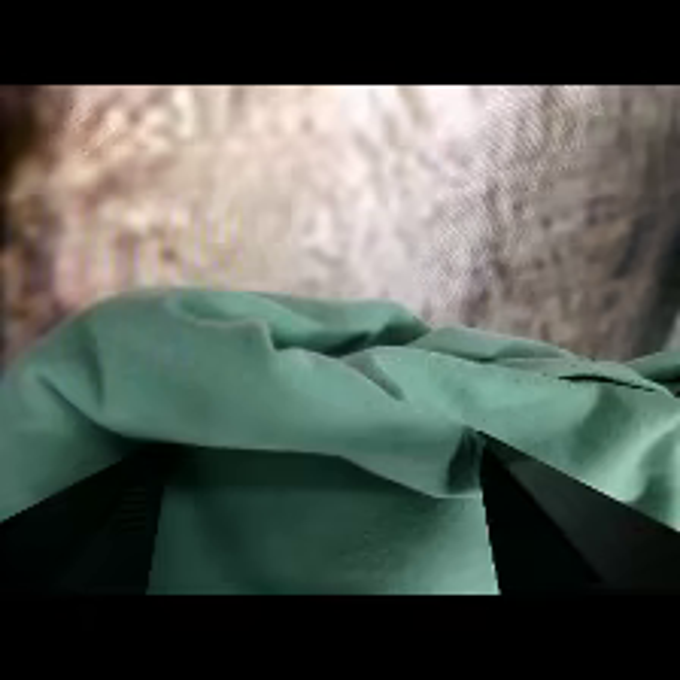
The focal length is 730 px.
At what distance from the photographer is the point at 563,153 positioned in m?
0.200

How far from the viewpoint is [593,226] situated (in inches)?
8.53

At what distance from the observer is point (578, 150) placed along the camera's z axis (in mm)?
201

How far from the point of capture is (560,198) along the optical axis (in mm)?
208

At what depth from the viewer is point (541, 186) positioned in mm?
203

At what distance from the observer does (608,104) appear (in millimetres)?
197

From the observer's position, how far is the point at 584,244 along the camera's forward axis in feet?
0.718
